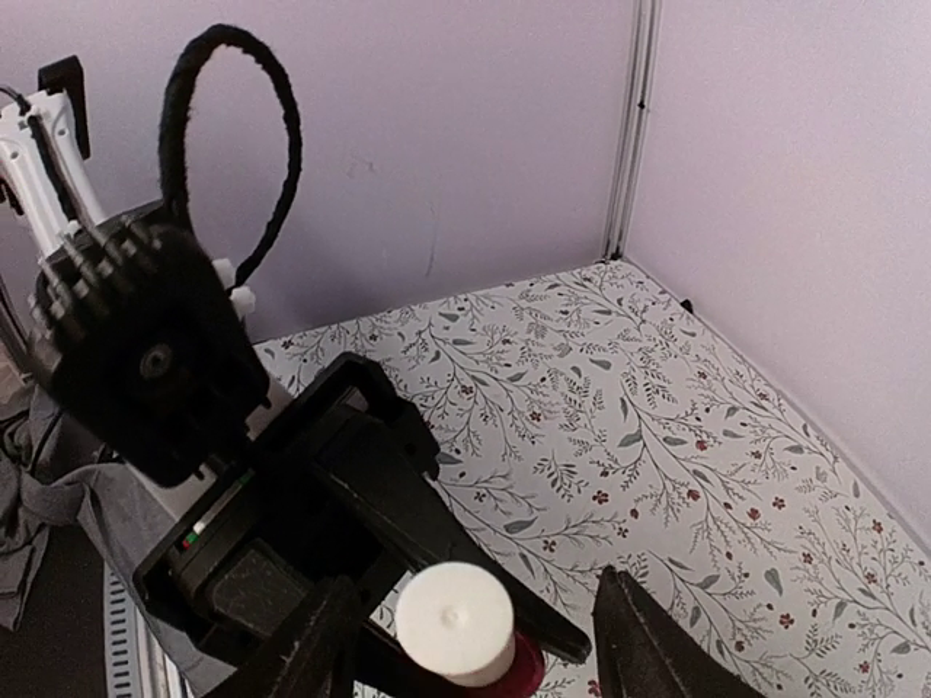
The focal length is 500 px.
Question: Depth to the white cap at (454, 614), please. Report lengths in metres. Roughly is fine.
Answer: 0.05 m

